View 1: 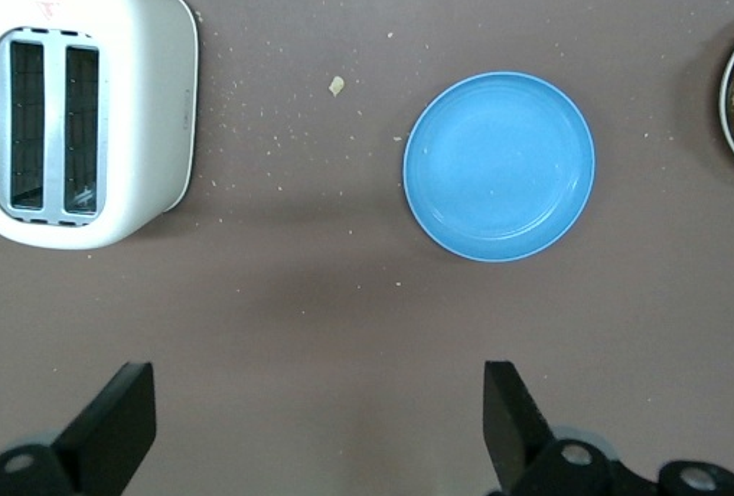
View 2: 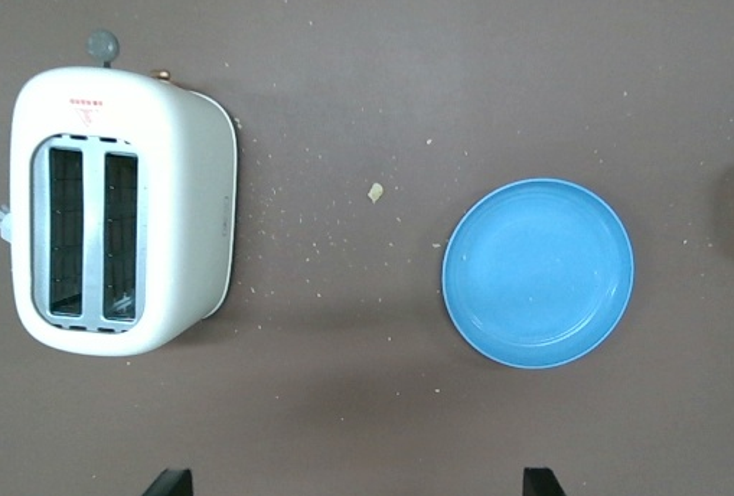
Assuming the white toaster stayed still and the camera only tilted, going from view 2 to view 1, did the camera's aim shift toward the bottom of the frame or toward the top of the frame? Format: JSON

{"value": "toward the bottom of the frame"}

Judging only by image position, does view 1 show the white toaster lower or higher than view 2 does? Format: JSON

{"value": "higher"}

